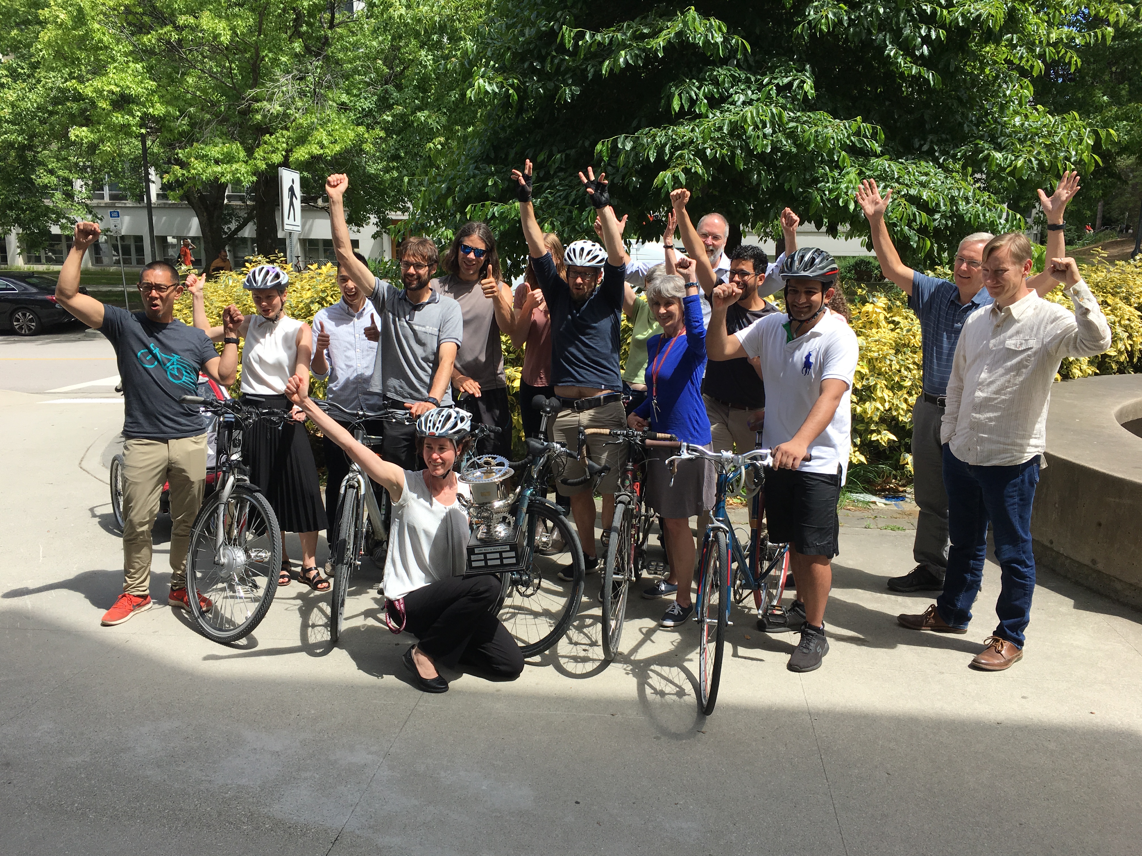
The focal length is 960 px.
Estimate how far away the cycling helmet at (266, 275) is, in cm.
477.3
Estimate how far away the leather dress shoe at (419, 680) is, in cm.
389.3
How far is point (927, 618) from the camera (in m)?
4.426
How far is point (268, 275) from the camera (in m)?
4.698
